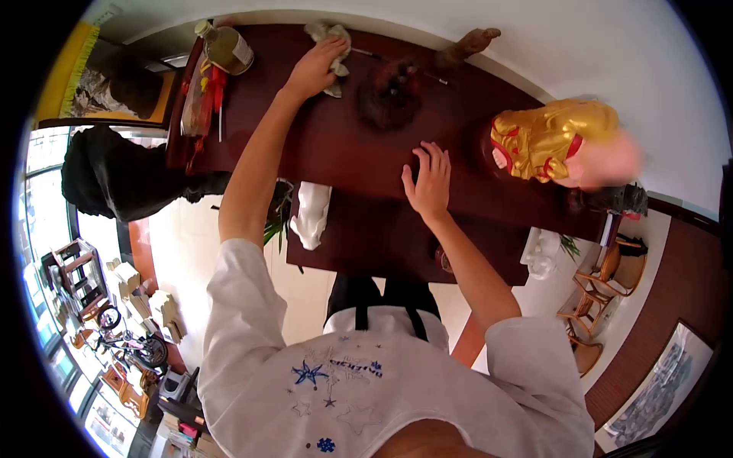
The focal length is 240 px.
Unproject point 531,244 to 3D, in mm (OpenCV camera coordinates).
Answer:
(695, 115, 915)

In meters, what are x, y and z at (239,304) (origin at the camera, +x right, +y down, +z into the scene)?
(-0.152, 0.092, 0.209)

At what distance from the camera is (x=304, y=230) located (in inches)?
23.25

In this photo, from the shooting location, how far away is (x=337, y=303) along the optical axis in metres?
0.724

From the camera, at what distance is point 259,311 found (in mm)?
225

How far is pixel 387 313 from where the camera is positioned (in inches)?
24.02

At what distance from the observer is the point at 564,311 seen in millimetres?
2072

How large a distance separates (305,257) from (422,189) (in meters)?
0.522

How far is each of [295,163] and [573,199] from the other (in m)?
0.831

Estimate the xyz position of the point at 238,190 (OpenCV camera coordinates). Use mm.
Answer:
(-208, -42, 298)

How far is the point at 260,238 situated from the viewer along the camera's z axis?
0.305 m

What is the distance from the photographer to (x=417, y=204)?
0.501 meters

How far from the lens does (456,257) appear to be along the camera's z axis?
0.435 m

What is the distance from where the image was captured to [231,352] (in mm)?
168

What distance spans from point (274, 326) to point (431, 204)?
0.376 m
